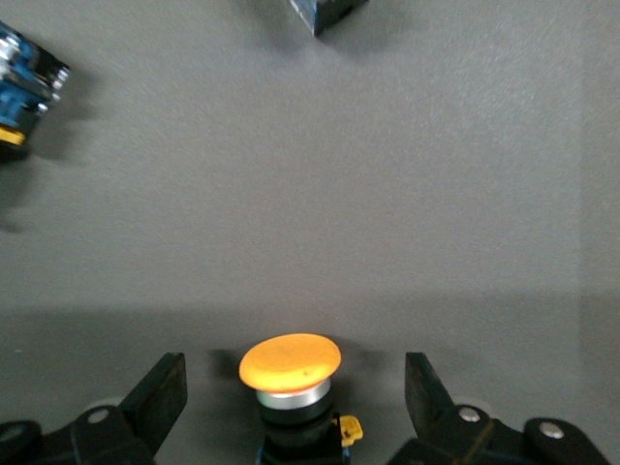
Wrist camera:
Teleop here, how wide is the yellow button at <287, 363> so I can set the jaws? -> 3.9 cm
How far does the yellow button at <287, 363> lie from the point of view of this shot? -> 14.7 cm
